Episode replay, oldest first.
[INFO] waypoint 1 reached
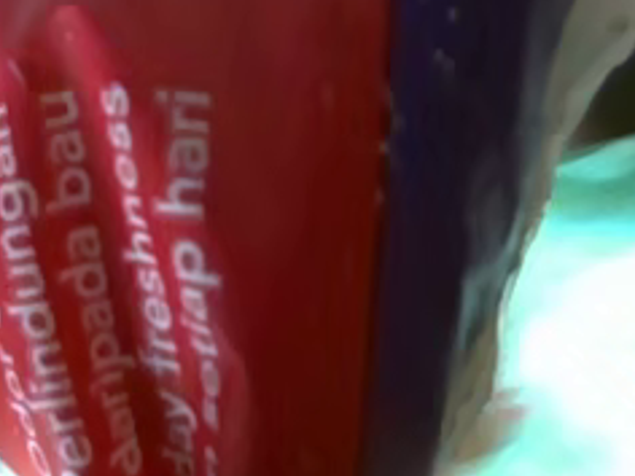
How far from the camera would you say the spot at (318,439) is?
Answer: 2.7 inches
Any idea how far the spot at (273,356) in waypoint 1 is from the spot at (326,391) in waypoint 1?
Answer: 0.2 inches
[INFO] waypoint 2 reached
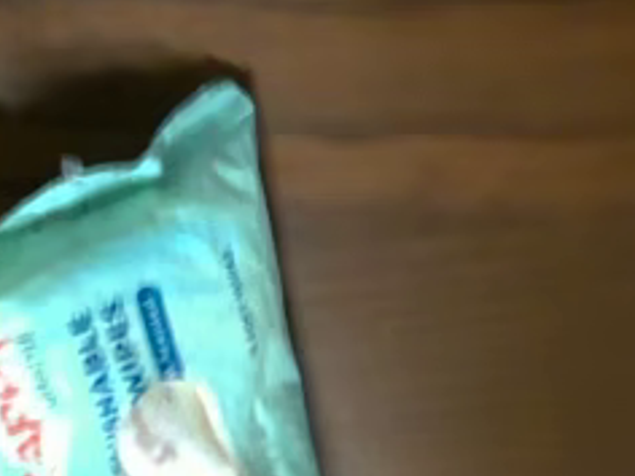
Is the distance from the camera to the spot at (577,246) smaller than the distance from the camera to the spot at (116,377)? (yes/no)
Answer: no
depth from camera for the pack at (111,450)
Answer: 5.6 inches
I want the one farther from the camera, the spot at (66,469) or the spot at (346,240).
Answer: the spot at (346,240)
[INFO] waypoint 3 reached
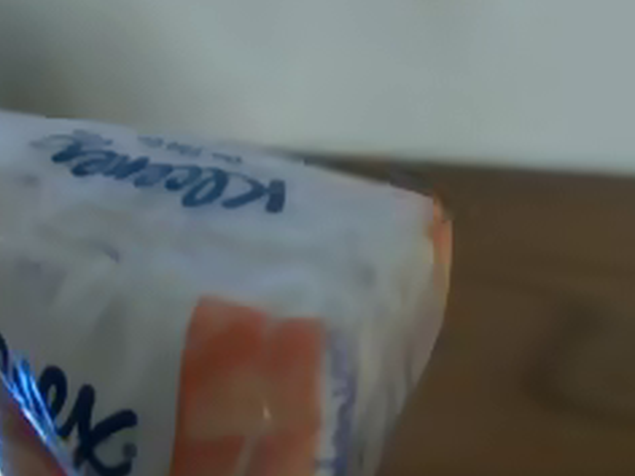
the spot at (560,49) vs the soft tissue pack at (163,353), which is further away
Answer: the spot at (560,49)
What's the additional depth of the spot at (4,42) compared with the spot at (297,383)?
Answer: 8.0 inches
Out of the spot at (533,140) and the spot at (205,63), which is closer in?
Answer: the spot at (205,63)
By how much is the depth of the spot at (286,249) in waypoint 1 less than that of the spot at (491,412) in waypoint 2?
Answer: 5.6 inches
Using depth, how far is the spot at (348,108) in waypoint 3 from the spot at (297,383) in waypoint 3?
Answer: 10.4 inches
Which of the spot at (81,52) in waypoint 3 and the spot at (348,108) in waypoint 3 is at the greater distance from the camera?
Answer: the spot at (348,108) in waypoint 3
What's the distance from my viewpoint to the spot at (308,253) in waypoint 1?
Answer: 2.9 inches
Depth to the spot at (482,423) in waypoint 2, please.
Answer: 8.5 inches
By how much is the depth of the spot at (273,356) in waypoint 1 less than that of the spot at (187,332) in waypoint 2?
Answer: 3.1 inches
